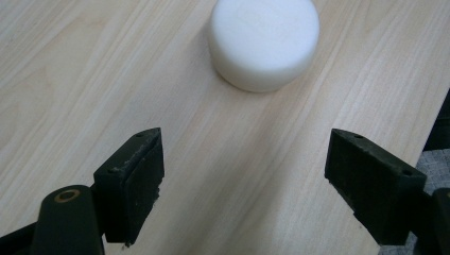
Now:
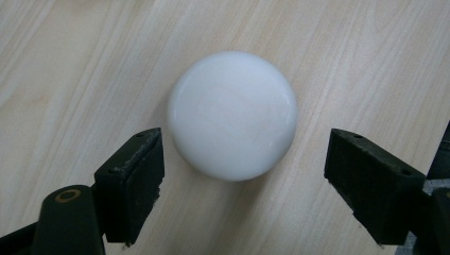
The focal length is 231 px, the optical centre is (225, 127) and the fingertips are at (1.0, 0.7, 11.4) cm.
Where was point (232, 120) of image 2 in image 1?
[266, 24]
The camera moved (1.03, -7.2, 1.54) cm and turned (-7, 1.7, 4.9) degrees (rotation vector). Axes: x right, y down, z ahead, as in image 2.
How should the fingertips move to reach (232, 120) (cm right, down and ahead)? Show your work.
Match in image 1: (266, 24)
Lens distortion: small
Corrected for the turn = (266, 24) rotated by (7, -1.7, -4.9) degrees = (251, -15)
Shift in y = -15 − 120 = -135 px
Pixels from centre = -15 − 127 = -142 px
Depth = (focal length × move down − pixels from centre × move ahead) / shift = (231 × (-7.2) − (-142) × 1.54) / (-135) = (-1663.2 − (-218.68)) / (-135) = -1444.52 / (-135) = 10.7 cm
Right of the camera = (x − centre x) × depth / focal length = (232 − 225) × 10.7 / 231 = 0.3 cm
Down from the camera = (y − centre y) × depth / focal length = (120 − 127) × 10.7 / 231 = -0.3 cm
From the fingertips = (right, down, depth) − fingertips = (0.3, -0.3, 10.7) − (1.0, 0.7, 11.4) = (-0.7, -1.0, -0.7) cm
Would closing now pinch that exact spot? maybe
